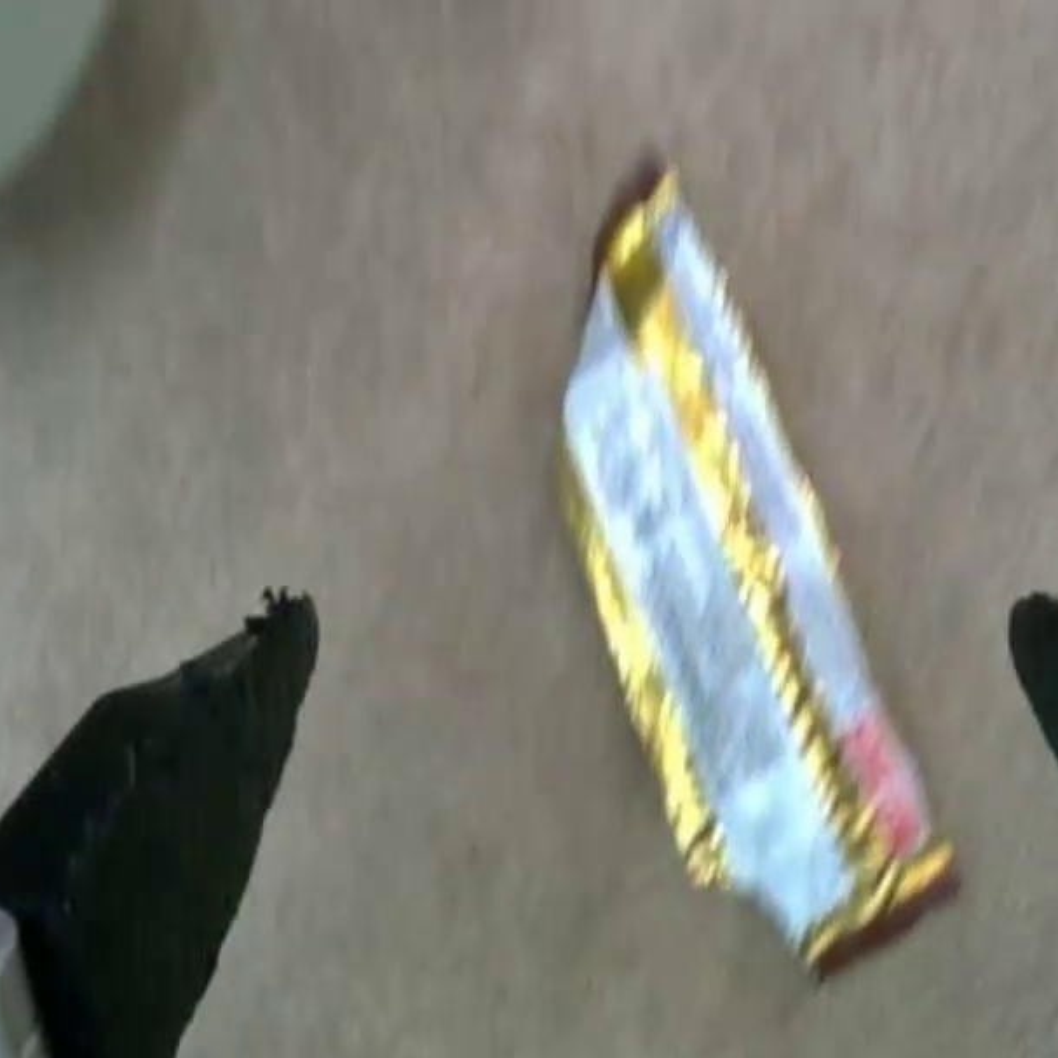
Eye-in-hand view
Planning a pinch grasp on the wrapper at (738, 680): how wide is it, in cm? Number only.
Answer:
7.5
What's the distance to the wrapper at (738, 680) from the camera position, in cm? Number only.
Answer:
26.1
